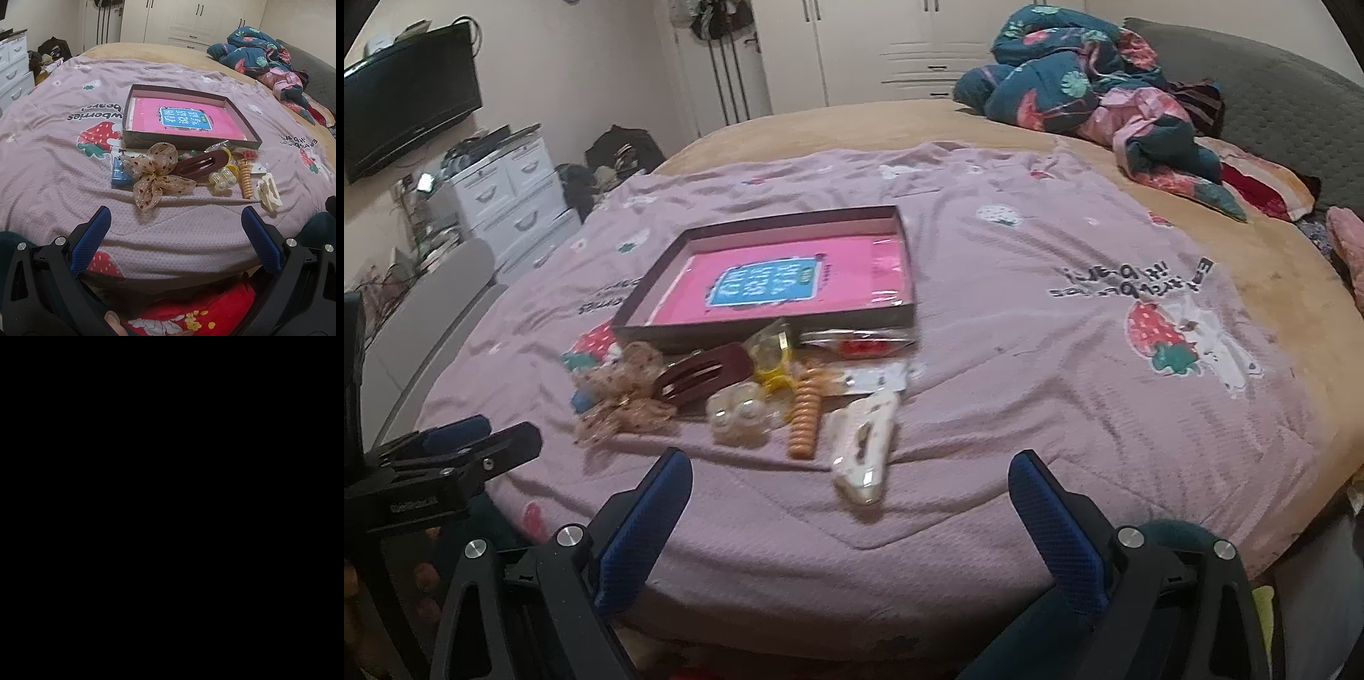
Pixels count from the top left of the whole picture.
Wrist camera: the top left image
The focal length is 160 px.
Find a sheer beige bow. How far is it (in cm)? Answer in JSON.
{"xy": [158, 173], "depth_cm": 23.3}
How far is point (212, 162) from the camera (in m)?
0.262
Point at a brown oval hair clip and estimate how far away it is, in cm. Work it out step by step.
Pixel: (201, 163)
Edge pixels: (197, 155), (204, 175)
Size in the image = √((204 − 197)² + (175 − 155)²) = 21 px
Real size ≈ 3.4 cm
Depth = focal length × real size ÷ size in the image = 160 × 3.4 ÷ 21 = 25.9 cm
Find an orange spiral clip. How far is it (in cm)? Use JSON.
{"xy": [245, 178], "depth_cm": 26.7}
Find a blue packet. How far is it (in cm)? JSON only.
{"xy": [120, 174], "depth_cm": 21.6}
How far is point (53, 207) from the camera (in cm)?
17.4
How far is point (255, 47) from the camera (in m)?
0.968
